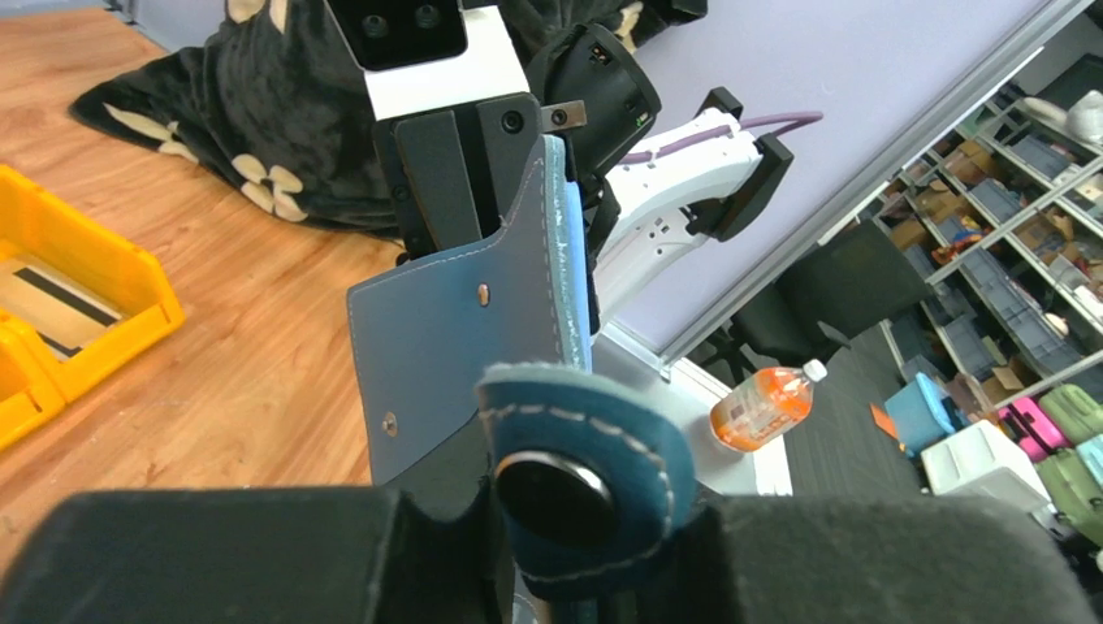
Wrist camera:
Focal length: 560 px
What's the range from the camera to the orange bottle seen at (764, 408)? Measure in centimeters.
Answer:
About 89 centimeters.
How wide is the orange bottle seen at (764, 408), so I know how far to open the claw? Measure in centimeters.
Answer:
Close to 10 centimeters.
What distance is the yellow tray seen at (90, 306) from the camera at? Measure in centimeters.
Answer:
Around 50 centimeters.
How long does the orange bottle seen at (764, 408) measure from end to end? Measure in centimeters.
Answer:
Approximately 21 centimeters.
